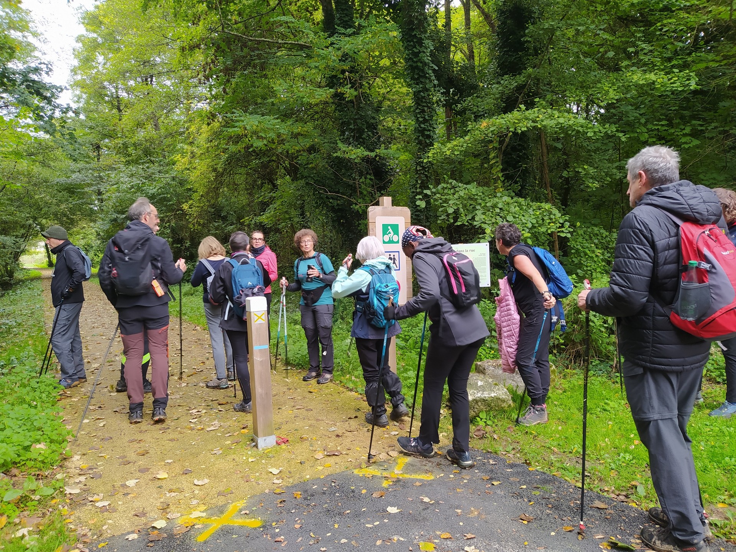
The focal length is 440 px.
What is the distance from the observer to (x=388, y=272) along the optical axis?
441 cm

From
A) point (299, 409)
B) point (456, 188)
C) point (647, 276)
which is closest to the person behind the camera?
point (647, 276)

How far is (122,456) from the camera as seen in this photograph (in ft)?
14.4

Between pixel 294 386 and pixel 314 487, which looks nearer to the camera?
pixel 314 487

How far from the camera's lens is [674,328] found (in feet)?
8.84

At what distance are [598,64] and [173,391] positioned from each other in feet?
38.0

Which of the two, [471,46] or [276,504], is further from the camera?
[471,46]

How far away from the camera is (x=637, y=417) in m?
2.83

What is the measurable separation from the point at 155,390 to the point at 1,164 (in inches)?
749

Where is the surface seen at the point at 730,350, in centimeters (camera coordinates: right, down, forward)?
(388, 80, 471)

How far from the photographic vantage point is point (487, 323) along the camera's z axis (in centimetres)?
820

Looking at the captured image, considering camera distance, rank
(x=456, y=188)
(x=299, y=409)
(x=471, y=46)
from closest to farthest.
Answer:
1. (x=299, y=409)
2. (x=456, y=188)
3. (x=471, y=46)

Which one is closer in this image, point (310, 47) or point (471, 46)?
point (310, 47)

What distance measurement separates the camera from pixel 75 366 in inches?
258

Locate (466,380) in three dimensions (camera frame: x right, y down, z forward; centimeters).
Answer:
(88, 93, 395)

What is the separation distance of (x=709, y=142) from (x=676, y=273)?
352 inches

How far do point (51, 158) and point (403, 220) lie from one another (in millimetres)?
21207

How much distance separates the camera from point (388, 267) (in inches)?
175

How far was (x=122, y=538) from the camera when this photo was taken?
3.11 m

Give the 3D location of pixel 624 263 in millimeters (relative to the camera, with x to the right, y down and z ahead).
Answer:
(1585, -75, 2723)

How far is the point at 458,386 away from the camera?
3934 mm

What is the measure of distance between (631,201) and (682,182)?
0.31 meters

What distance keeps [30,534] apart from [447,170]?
33.2ft
